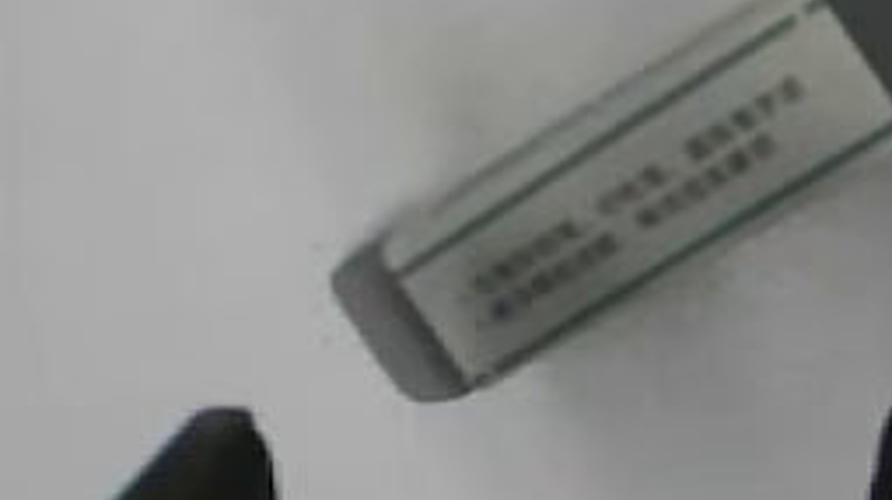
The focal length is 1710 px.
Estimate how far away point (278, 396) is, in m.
0.170
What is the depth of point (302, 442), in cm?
17.1
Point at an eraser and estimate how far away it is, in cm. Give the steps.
Pixel: (687, 159)
Opposite edges: (636, 73), (733, 239)
Size in pixels = sqrt((733 - 636)**2 + (239 - 73)**2) = 192 px
Real size ~ 1.6 cm
Distance = focal length * real size / size in pixels = 1710 * 1.6 / 192 = 14.2 cm
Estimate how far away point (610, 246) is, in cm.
14.8
